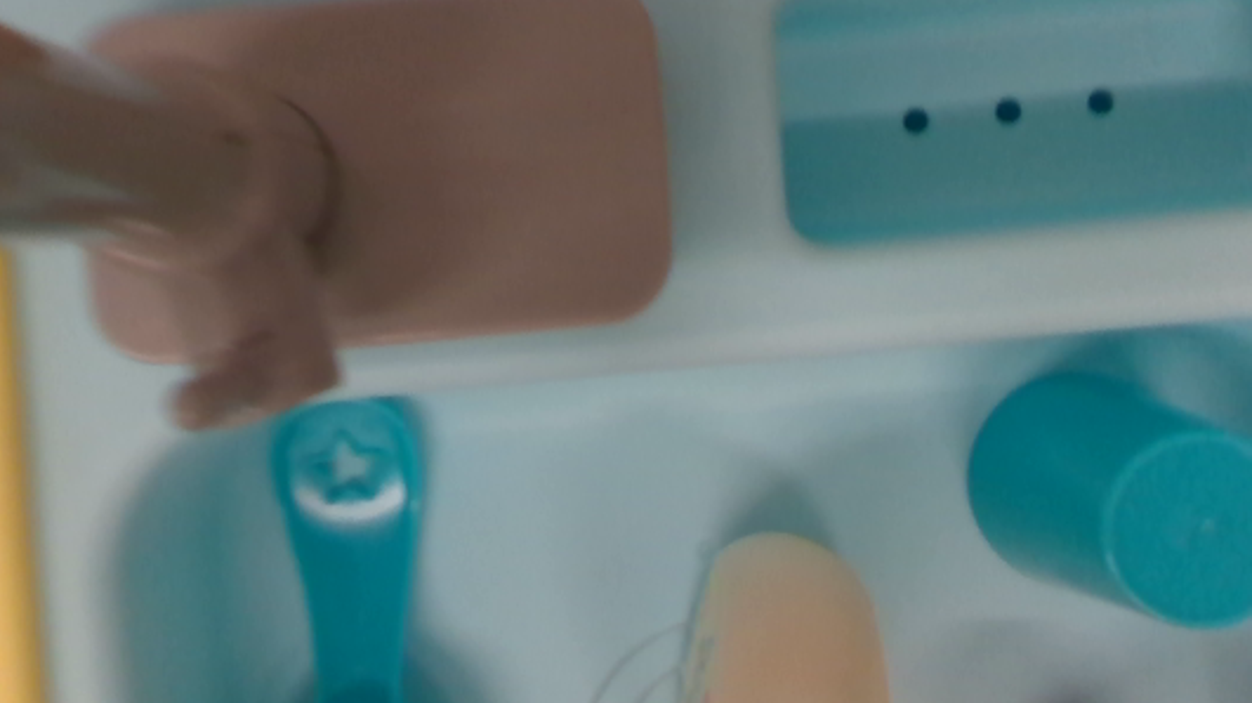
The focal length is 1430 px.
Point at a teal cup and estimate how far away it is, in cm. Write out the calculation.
Location: (1106, 491)
Edges: (1091, 592), (1154, 402)
Apparent size = √((1154 − 1091)² + (592 − 402)²) = 200 px
True size ≈ 3.4 cm
Distance from the camera = focal length × true size / apparent size = 1430 × 3.4 / 200 = 24.3 cm
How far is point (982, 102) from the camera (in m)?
0.26
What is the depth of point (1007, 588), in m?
0.28
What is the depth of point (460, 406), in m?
0.28
